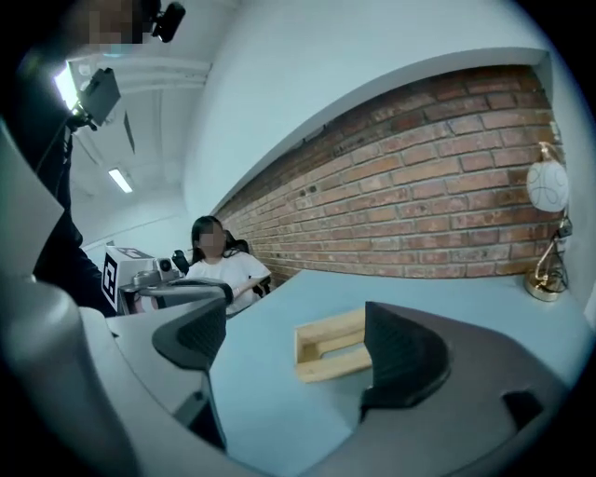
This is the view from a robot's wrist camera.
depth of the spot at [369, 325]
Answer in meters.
0.078 m
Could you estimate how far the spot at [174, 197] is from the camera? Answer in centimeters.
350.2 cm
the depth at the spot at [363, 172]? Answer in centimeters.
49.3 cm
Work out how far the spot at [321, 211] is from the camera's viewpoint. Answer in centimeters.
68.6 cm
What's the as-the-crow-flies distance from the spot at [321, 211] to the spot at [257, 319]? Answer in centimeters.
57.4 cm
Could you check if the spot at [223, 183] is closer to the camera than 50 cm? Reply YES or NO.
NO
